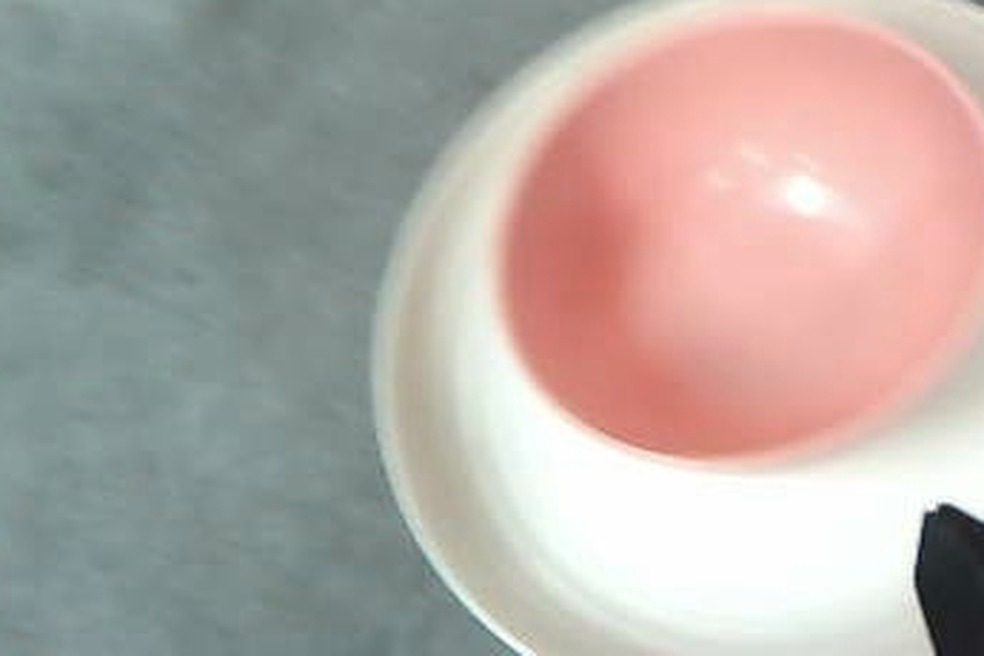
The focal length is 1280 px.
Q1. How far is the bowl at (x=754, y=229) laterally from where the fingertips are? Use a full sentence.
A1. The lateral shift required before the jaws line up with the bowl at (x=754, y=229) is 86 mm right.

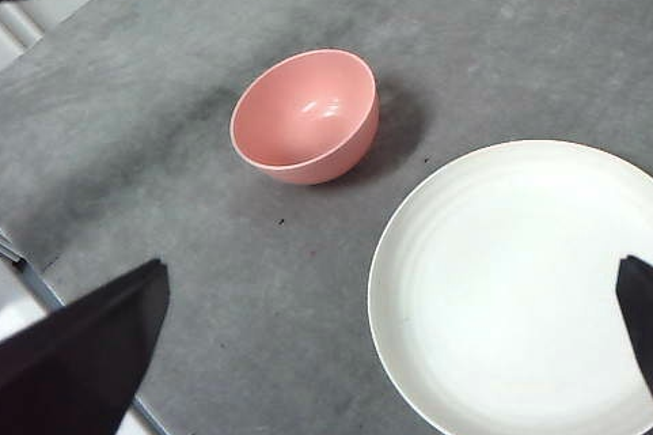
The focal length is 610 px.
Q2. How far is the plate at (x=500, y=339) laterally from where the fingertips are? Use a full sentence.
A2. The lateral shift required before the jaws line up with the plate is 65 mm right.

